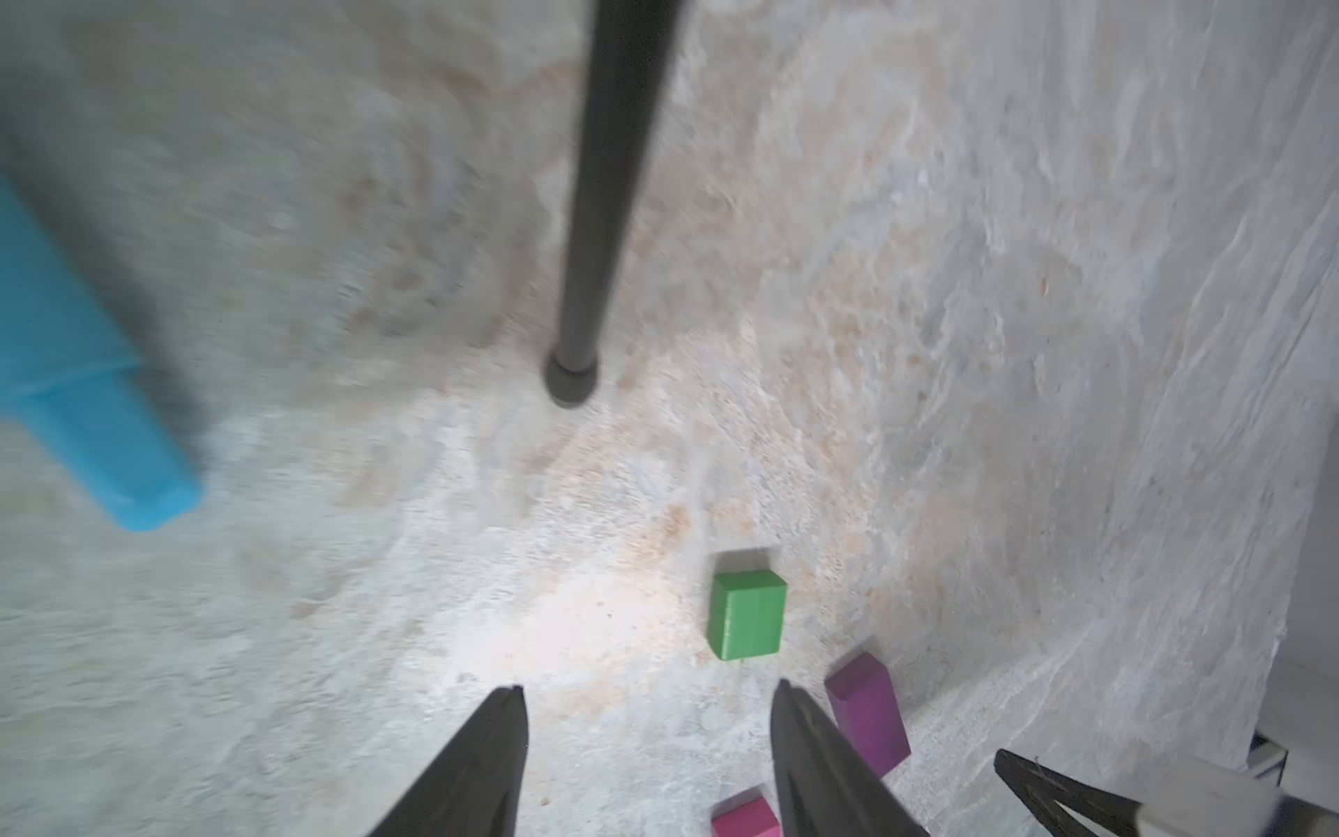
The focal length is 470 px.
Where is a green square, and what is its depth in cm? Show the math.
Location: (746, 594)
Edge pixels: (710, 611), (782, 619)
Span in the image = √((782 - 710)² + (619 - 611)²) = 72 px
Real span ≈ 3.1 cm
Depth = focal length × real span / span in the image = 470 × 3.1 / 72 = 20.2 cm
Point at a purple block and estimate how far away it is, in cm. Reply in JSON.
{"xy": [862, 695], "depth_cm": 23.0}
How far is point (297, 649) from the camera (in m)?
0.15
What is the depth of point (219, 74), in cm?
12.0
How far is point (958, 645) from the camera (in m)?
0.26
